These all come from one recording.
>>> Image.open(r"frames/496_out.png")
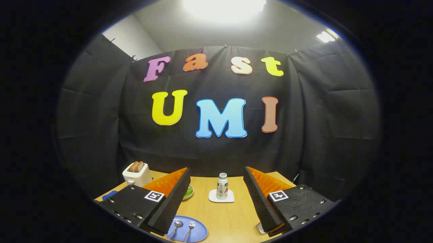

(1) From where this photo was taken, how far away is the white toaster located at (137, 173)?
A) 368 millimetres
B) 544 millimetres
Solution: A
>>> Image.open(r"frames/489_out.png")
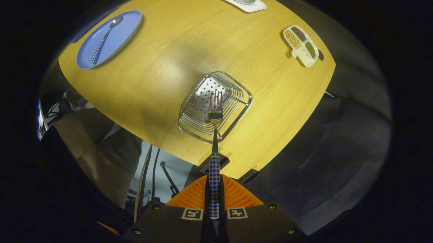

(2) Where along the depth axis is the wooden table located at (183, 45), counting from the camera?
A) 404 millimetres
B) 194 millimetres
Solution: B
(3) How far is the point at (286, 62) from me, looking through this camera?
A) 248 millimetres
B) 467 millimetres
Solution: A
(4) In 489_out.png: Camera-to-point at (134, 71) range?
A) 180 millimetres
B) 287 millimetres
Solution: A
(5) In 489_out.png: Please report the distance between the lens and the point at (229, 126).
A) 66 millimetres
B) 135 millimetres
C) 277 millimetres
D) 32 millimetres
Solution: C
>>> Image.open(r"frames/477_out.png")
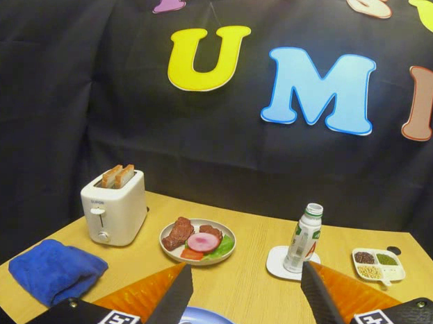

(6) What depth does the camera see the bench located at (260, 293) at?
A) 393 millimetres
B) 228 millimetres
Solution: A
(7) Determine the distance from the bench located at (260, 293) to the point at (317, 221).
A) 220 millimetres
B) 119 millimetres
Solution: A
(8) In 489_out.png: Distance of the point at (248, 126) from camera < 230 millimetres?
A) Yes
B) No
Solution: B
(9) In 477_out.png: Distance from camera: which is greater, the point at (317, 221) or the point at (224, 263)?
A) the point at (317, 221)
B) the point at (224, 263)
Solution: B
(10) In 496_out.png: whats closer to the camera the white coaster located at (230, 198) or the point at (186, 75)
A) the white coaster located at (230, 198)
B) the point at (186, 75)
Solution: A
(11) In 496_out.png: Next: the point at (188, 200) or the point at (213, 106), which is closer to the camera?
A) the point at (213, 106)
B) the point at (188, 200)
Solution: B
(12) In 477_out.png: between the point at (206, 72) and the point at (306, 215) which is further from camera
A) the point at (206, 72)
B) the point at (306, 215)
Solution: A
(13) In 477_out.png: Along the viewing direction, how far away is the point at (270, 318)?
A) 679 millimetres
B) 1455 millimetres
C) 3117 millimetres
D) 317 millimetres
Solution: D
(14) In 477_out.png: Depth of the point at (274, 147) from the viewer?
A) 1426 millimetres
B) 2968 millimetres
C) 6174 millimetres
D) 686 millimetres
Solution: D
